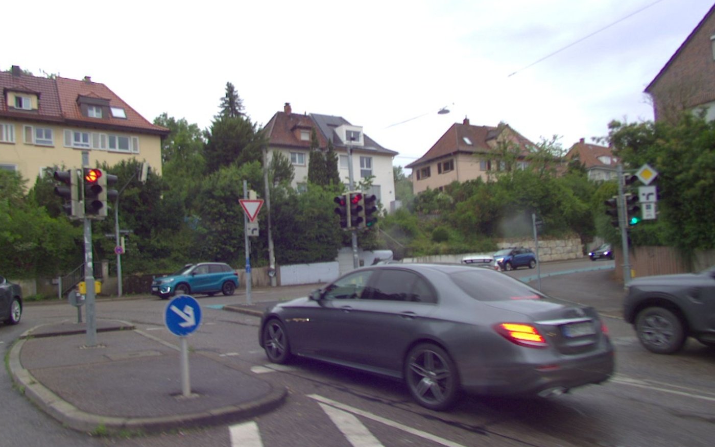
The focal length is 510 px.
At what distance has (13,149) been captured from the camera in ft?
110

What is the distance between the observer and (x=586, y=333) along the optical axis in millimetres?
4988

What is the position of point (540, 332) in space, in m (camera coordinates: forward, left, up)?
(4.73, -1.62, -0.95)

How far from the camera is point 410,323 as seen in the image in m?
5.51

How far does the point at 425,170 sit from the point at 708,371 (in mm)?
58463

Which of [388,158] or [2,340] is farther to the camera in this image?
[388,158]

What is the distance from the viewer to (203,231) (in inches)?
1256

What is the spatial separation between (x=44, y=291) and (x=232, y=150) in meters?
17.9

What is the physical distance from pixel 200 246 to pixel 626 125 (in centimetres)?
2422

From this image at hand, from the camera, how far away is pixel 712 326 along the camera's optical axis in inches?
333

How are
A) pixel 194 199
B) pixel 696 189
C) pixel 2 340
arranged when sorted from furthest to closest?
pixel 194 199
pixel 696 189
pixel 2 340

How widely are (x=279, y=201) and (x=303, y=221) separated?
232 centimetres

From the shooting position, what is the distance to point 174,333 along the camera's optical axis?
11.0m

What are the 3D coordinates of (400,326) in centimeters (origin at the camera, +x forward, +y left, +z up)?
(544, -44, -107)

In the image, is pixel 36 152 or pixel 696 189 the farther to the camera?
pixel 36 152

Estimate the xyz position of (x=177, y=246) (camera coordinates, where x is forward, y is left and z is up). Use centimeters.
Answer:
(3087, 1126, -140)

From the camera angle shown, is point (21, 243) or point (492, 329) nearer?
point (492, 329)

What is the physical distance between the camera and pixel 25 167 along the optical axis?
33983 millimetres

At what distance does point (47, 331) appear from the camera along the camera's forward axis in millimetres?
10250

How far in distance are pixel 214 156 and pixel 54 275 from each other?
59.5ft

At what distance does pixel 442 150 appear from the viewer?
65344 mm

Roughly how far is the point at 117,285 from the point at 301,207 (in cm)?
1393

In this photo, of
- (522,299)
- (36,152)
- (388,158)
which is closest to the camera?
(522,299)
